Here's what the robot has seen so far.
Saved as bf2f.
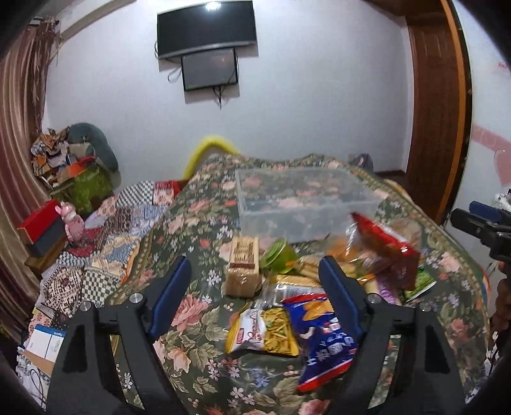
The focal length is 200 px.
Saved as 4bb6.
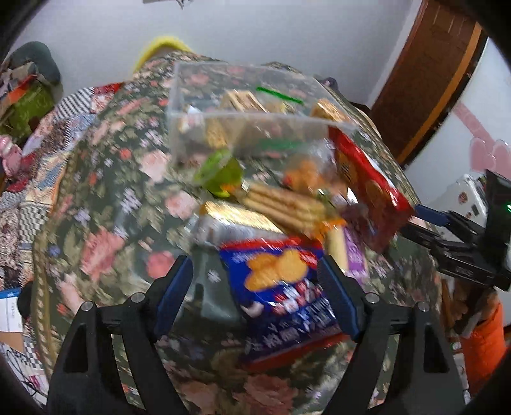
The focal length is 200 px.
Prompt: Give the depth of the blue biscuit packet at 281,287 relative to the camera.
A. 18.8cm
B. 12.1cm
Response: B

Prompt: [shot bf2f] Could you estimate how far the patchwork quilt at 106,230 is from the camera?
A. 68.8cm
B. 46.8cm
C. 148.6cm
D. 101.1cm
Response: A

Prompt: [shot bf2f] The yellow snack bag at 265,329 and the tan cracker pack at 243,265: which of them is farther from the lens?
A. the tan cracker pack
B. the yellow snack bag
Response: A

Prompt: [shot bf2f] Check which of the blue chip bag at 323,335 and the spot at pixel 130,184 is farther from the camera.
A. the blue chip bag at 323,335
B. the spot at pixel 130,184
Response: B

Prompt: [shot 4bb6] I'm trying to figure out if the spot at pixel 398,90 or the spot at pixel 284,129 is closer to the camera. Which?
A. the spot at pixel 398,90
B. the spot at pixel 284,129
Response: B

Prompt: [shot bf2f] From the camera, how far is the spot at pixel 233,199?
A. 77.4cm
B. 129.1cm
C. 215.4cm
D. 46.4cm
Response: D

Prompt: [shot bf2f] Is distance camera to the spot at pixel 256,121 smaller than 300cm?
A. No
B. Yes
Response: B

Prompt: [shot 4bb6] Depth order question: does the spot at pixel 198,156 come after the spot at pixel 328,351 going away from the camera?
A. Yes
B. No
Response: A

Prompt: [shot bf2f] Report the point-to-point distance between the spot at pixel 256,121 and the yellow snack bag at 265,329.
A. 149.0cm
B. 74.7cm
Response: A

